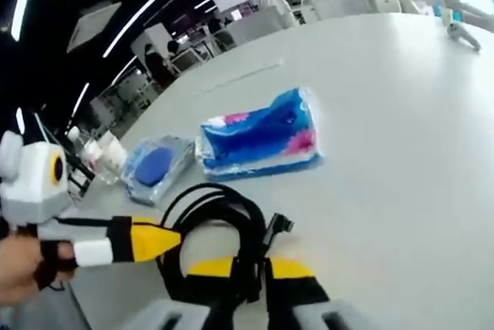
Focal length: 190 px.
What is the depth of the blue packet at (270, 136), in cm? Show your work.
Real size ≈ 13.3 cm
Edges: (199, 161), (315, 122)
Size in the image = √((315 - 199)² + (161 - 122)²) = 122 px
Depth = focal length · real size / size in the image = 190 · 13.3 / 122 = 20.7 cm
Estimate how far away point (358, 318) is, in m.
0.047
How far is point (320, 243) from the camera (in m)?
0.115
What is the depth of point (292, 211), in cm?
14.1
